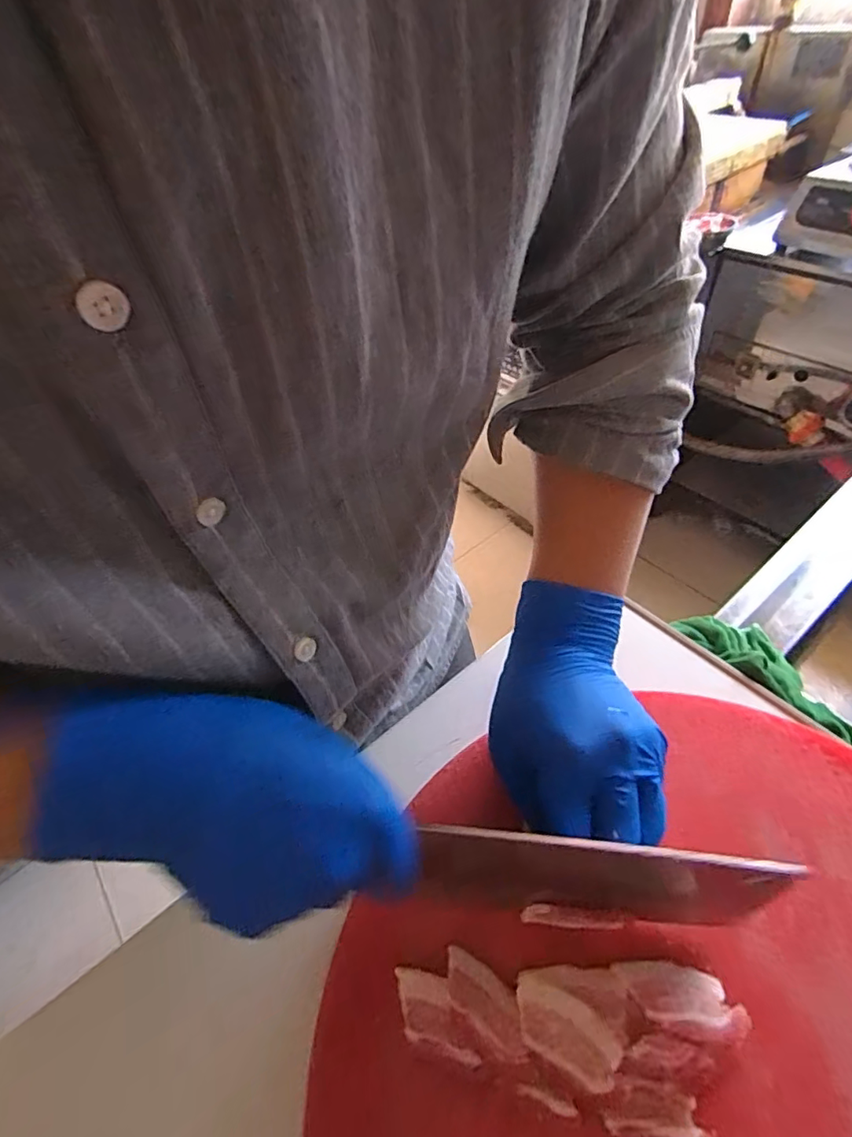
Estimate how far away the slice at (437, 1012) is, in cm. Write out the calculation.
Edge pixels: (396, 968), (477, 1068)
Real size ≈ 6.6 cm
Apparent size = sqrt((477 - 396)^2 + (1068 - 968)^2) = 129 px
Focal length ≈ 520 px
Distance = focal length * real size / apparent size = 520 * 6.6 / 129 = 26.6 cm
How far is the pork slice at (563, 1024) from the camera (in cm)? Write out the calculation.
Edge pixels: (517, 979), (614, 1087)
Real size ≈ 7.2 cm
Apparent size = sqrt((614 - 517)^2 + (1087 - 979)^2) = 145 px
Distance = focal length * real size / apparent size = 520 * 7.2 / 145 = 25.8 cm
